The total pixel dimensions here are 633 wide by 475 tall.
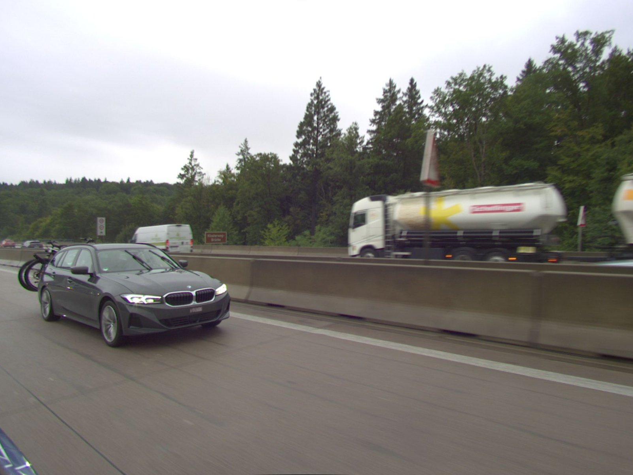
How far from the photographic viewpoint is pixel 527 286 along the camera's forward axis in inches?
220

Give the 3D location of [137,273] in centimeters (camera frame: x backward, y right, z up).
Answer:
(-771, -354, -70)

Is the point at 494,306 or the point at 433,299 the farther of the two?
the point at 433,299

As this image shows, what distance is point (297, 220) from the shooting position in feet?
248

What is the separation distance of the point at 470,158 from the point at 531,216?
127ft

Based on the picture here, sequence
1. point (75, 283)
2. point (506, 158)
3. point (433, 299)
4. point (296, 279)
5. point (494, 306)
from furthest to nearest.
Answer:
point (506, 158), point (296, 279), point (75, 283), point (433, 299), point (494, 306)

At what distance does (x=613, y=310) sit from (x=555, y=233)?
37.9 feet

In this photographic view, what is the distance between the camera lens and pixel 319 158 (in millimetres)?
69403

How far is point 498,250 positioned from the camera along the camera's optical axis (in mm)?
17103

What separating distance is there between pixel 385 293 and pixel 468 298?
56.3 inches

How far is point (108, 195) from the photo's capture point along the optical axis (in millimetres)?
64065

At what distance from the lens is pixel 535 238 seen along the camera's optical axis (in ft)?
53.2

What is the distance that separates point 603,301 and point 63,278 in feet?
27.6

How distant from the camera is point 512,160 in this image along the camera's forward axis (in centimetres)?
5085

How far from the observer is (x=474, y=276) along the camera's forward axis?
608 cm

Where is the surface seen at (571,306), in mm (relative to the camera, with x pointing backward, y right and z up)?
(-5249, 3318, -871)

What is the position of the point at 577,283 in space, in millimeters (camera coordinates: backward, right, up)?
(-5232, 3373, -576)

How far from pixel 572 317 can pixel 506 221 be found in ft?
39.1

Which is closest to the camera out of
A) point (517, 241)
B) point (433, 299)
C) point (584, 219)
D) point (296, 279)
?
point (433, 299)

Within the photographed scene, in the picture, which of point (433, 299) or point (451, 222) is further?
point (451, 222)

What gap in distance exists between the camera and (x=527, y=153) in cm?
5539

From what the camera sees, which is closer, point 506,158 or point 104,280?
point 104,280

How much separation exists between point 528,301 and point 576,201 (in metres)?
11.4
